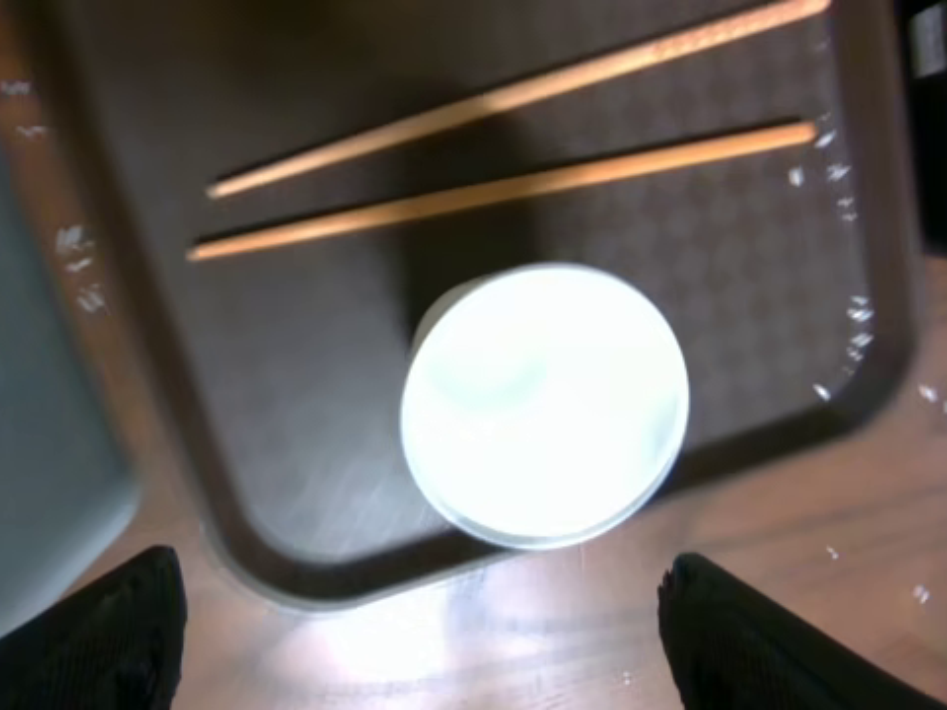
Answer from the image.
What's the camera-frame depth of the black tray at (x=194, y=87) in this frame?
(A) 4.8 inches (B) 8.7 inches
(B)
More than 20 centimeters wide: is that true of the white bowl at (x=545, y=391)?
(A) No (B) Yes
(A)
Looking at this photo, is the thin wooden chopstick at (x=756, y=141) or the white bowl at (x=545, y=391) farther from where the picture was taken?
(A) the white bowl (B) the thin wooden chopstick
(B)
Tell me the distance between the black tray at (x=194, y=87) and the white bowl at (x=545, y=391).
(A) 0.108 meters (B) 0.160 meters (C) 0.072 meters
(B)
